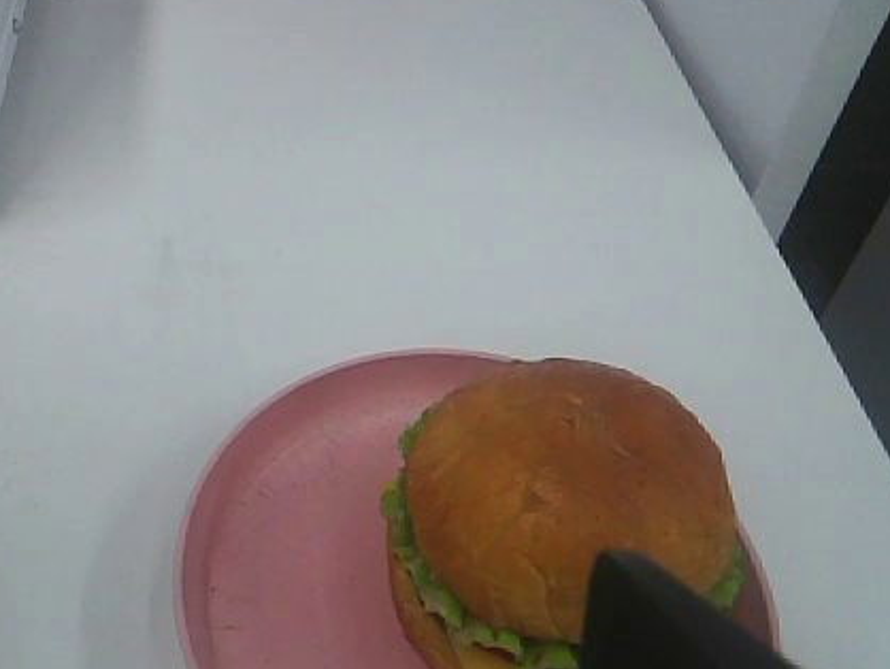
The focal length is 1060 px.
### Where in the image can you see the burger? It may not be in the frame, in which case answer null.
(565, 527)

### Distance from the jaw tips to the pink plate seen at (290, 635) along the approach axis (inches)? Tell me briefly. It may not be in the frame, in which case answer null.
About 8.5 inches along the axis.

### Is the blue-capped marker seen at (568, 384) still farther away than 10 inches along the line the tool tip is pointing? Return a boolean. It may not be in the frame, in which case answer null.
null

